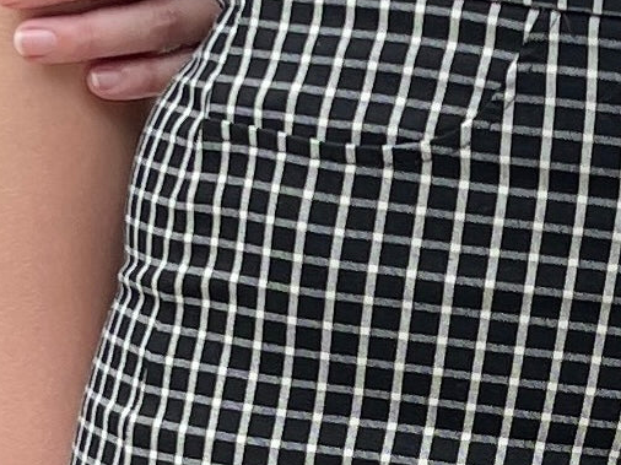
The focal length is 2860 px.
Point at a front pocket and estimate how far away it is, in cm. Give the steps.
Location: (360, 64)
Opposite edges: (205, 64), (544, 36)
Size in the image = sqrt((544 - 205)^2 + (64 - 36)^2) = 340 px
Actual size: about 11.9 cm
Distance from the camera = focal length * actual size / size in the image = 2860 * 11.9 / 340 = 100.1 cm
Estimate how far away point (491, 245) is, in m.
0.993
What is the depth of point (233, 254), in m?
1.007
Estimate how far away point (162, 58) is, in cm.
112.1
